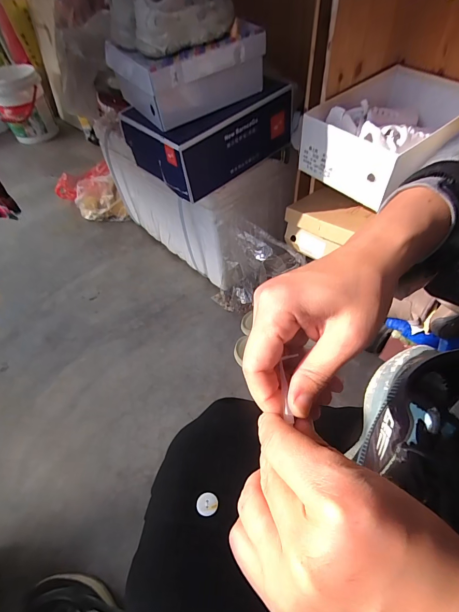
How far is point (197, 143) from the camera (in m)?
0.670
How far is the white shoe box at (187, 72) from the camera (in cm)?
64.6
